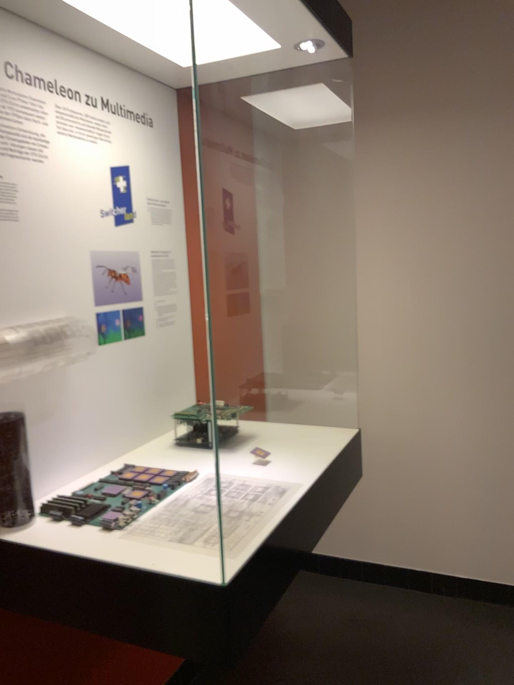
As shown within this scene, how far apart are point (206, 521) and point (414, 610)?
5.09 feet

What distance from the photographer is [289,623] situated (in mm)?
2236

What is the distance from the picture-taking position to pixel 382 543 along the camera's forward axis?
2498mm

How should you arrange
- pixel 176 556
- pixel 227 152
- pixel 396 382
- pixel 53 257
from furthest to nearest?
pixel 396 382, pixel 227 152, pixel 53 257, pixel 176 556

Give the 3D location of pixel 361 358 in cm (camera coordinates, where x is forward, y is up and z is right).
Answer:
(243, -10, 45)

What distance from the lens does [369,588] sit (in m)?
2.44

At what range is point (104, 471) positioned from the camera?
1479 mm

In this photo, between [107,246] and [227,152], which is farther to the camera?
[227,152]

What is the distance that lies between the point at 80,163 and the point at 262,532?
3.23ft

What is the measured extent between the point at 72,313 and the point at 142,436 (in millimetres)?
494

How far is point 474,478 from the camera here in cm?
232

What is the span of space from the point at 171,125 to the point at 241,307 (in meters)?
0.79

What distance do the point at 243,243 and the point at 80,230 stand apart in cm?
99

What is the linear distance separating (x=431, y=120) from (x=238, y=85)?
0.78m

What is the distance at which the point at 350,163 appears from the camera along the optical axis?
236cm

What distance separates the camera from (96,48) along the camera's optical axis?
1445 millimetres

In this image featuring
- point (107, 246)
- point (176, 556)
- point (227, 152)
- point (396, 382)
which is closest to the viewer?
point (176, 556)

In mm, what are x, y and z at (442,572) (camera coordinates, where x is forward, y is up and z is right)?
(2414, -999, 781)

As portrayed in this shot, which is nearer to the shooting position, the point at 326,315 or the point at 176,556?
the point at 176,556

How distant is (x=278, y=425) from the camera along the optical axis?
70.9 inches

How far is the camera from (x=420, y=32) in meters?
2.20

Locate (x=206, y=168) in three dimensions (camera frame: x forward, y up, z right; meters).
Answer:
(2.13, 0.62, -0.18)

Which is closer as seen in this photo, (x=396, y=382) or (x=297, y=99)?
(x=297, y=99)
